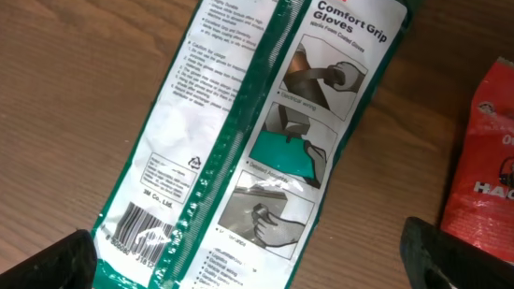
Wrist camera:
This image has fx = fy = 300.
forward TCP travel left to the red packet seen at (505, 160) - 72 mm
the red packet seen at (505, 160) L-R distance from jaws - right 142 mm
